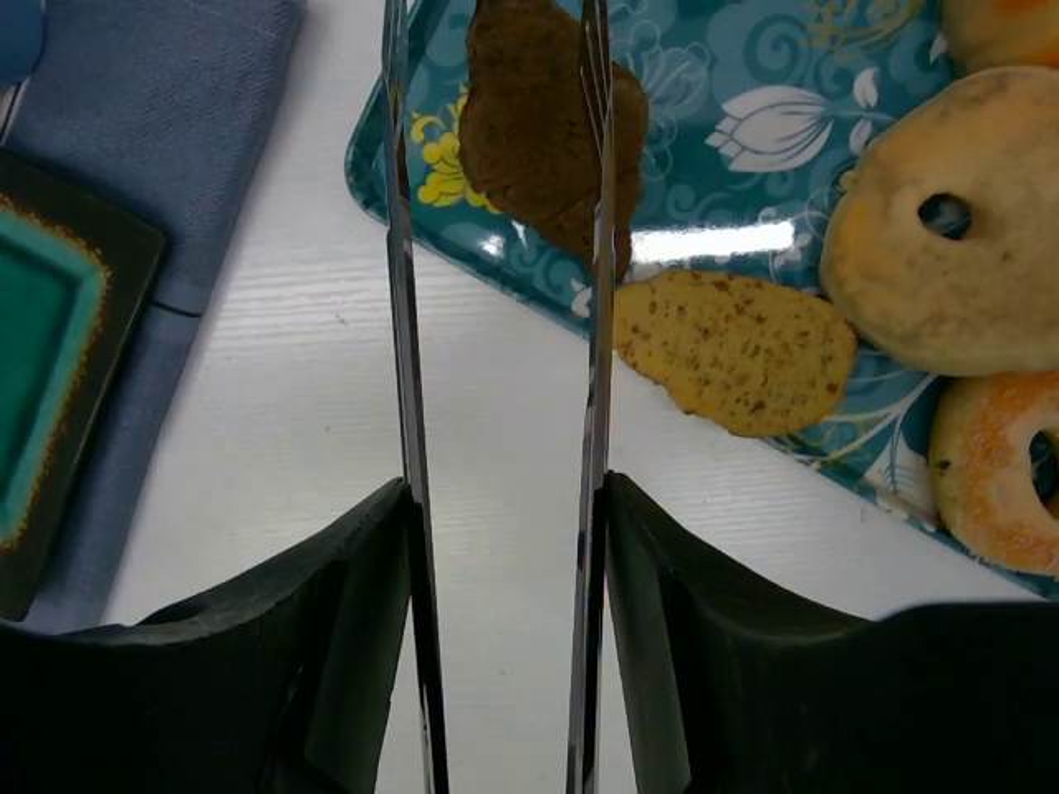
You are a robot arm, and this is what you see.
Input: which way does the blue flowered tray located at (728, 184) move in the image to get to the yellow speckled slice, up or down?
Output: Down
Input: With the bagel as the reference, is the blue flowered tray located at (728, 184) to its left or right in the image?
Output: Left
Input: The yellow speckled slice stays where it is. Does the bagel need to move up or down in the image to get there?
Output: Down
